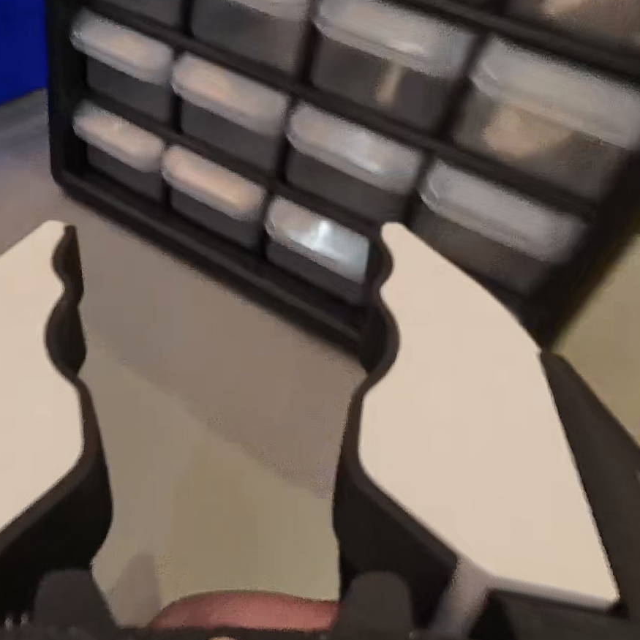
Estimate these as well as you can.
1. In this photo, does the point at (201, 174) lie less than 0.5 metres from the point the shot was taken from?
Yes.
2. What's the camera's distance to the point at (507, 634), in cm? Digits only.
6.4
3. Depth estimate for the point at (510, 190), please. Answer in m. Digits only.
0.227
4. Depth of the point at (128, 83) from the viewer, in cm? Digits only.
27.0
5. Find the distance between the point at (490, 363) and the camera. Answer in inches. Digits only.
3.7
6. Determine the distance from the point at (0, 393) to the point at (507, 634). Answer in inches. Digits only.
2.6
